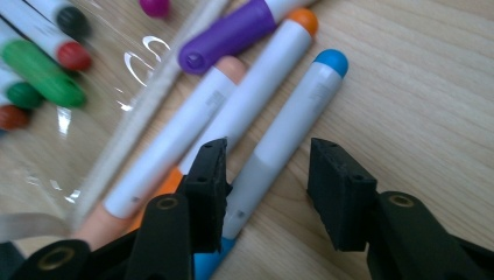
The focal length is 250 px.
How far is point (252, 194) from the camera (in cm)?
10.7
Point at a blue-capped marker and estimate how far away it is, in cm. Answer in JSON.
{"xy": [291, 125], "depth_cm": 10.3}
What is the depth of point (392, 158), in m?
0.11
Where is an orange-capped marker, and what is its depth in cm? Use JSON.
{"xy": [256, 99], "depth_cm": 10.7}
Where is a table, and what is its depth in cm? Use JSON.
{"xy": [420, 88], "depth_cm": 10.6}
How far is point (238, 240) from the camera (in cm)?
11.4
